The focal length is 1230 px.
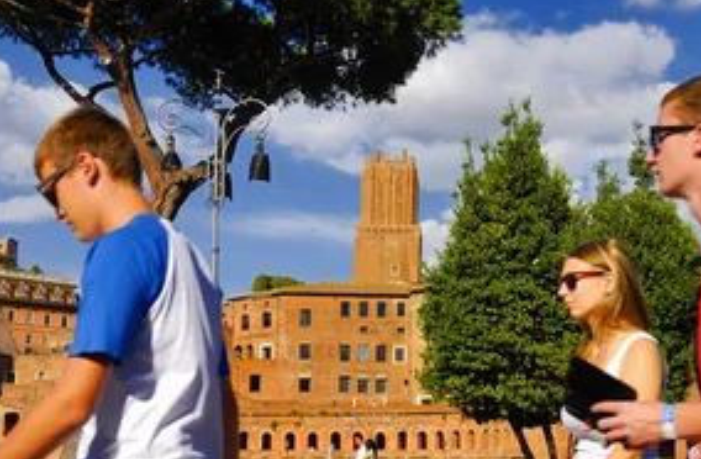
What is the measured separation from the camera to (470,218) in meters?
35.4

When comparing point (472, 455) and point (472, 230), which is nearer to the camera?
point (472, 230)

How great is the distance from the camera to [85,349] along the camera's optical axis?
2743 mm

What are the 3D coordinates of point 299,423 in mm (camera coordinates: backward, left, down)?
(-74289, 3027, 11700)

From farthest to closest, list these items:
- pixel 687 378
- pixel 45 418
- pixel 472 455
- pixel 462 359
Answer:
pixel 472 455, pixel 687 378, pixel 462 359, pixel 45 418

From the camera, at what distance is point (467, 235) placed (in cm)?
3524

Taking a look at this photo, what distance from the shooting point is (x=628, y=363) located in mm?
3822

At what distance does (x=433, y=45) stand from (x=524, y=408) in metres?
10.5

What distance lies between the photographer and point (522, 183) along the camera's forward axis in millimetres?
35212

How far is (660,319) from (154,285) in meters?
35.9

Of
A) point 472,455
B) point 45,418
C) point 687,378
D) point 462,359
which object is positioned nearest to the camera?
point 45,418

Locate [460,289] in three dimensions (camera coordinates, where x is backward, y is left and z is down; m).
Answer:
(-34.55, -3.10, 1.71)

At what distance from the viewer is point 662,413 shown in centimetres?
250

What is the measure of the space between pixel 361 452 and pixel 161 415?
26.0 meters

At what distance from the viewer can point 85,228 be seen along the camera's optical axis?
10.3 feet

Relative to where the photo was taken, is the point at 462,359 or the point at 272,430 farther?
the point at 272,430

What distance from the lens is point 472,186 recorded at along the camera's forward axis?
3547 centimetres

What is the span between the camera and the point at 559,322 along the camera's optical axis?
1353 inches

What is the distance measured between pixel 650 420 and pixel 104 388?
3.99ft

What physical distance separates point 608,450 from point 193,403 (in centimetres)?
141

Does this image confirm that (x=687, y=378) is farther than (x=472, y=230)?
Yes

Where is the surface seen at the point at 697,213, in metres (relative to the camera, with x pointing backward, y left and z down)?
(-2.74, -0.78, -0.04)

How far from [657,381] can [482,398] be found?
103ft
